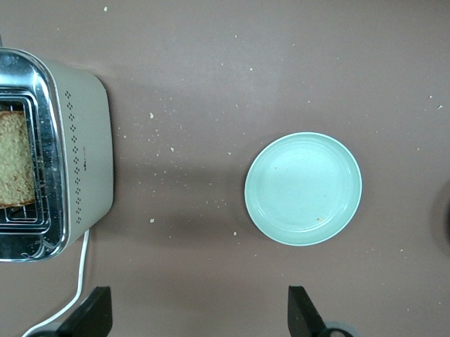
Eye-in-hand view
In this image, is the pale mint-green round plate at 304,180 less than 100cm from the tips of the fingers? (Y/N)
Y

To point directly at the toaster at 61,99, which way does the arm need to shift in the wrist camera view, upward or downward?
up

How far does the arm still need to advance before the fingertips are even with the slice at 1,171? In cm, please.
16.2

I need to center on the slice at 1,171. Shift left or right?
left

The toaster at 61,99 - right of the hand or not? (Y/N)
N

What forward distance along the gripper's axis separates the fingertips from the toaster at 61,99? In cm, please.
18.7

